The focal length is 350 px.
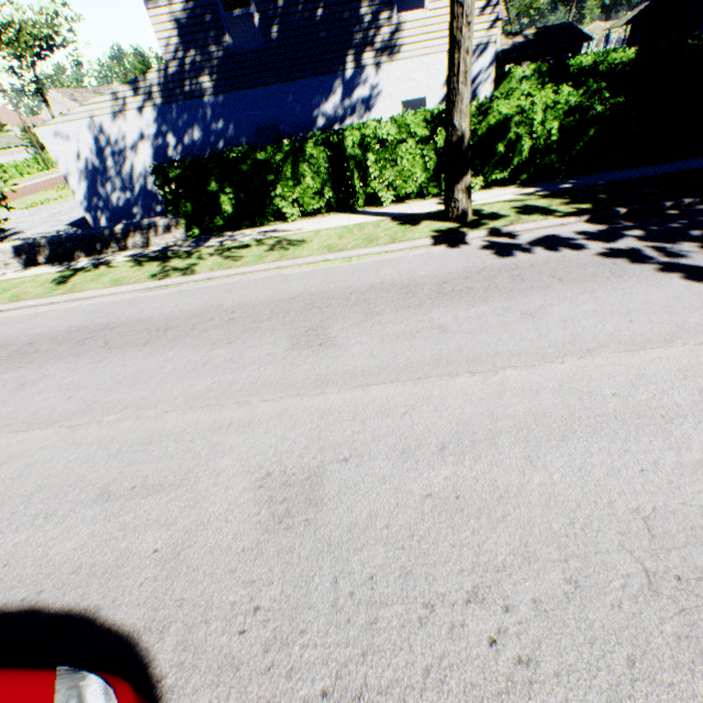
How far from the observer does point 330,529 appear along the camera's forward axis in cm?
308

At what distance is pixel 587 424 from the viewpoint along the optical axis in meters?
3.55

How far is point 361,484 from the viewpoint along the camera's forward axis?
3.38m

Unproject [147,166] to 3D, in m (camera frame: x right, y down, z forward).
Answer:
(-7.26, -6.59, 12.52)

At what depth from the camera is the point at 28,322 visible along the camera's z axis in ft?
25.4

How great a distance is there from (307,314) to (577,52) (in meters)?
58.6

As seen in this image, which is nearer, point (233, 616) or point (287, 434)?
point (233, 616)

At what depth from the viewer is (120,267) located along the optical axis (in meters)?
9.53

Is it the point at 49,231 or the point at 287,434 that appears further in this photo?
the point at 49,231

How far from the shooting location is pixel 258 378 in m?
4.93

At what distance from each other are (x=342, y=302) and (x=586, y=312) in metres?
3.78

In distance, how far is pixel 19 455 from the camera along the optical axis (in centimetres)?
440

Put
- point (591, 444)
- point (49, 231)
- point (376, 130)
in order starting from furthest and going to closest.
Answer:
point (49, 231)
point (376, 130)
point (591, 444)

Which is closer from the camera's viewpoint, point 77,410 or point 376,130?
point 77,410

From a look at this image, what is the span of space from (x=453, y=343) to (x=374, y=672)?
3.67 m

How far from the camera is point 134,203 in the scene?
13.2m

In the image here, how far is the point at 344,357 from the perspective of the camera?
5027mm

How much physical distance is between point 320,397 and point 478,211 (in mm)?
7084

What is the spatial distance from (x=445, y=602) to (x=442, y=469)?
1.10 metres

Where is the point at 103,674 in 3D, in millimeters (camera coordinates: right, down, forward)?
(-1398, 1825, 1983)

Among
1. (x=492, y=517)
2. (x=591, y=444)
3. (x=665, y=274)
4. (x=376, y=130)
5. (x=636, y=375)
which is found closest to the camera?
(x=492, y=517)

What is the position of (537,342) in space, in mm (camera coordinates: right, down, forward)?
(2479, -124, 4680)

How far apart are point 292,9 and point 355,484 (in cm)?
1332
